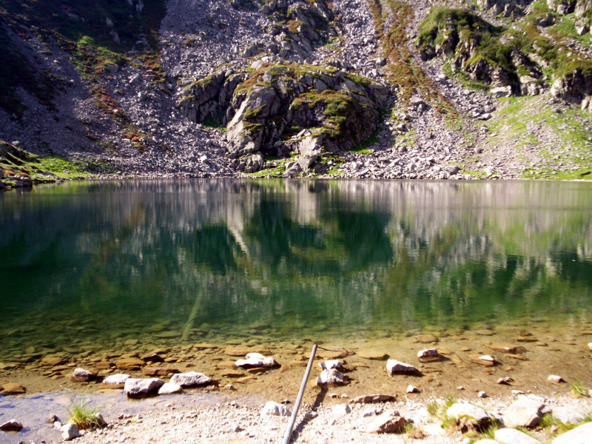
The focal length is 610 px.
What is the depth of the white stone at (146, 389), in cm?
578.4
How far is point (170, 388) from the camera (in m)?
5.799
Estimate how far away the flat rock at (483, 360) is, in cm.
682.0
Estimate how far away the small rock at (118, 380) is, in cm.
609.6
